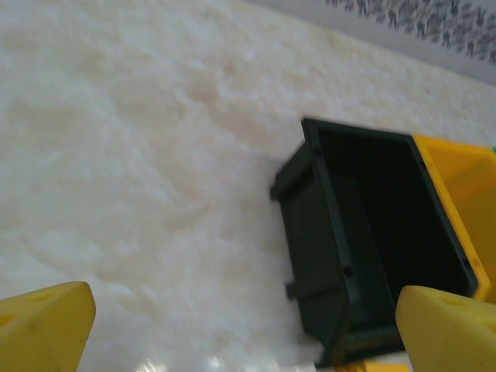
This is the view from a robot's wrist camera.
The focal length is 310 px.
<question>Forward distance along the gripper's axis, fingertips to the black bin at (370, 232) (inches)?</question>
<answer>Close to 7.6 inches.</answer>
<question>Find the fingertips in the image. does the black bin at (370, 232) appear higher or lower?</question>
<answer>In the image, the black bin at (370, 232) appears higher than the fingertips.</answer>
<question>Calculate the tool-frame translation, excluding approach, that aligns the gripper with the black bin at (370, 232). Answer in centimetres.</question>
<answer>In the gripper's own frame, pointing the fingers straight at the black bin at (370, 232) calls for a shift of 12.9 centimetres to the right and 10.6 centimetres down.</answer>
